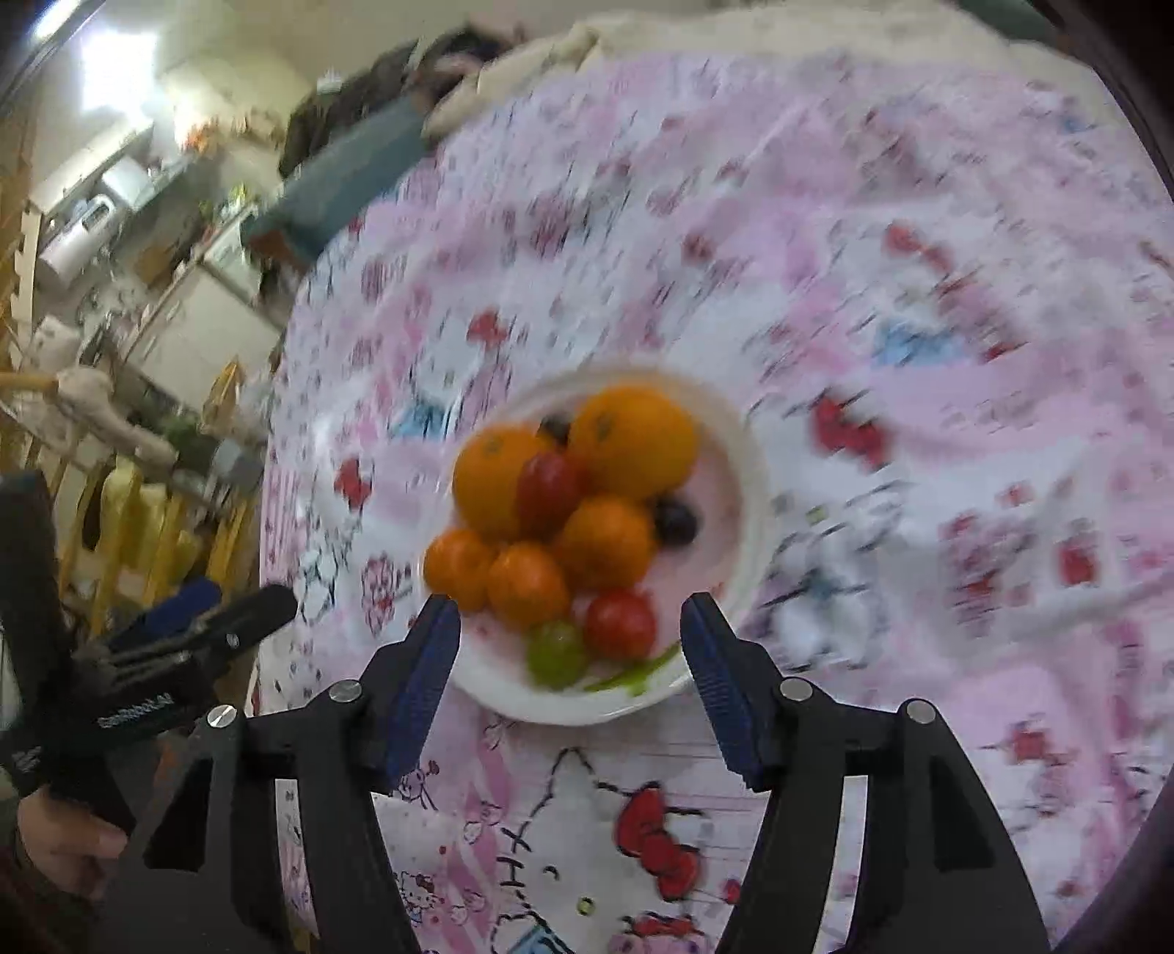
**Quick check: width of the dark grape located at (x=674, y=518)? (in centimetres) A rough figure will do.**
2 centimetres.

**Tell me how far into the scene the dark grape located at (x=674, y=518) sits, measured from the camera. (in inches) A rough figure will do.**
8 inches.

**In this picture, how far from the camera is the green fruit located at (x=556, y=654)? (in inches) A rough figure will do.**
8 inches.

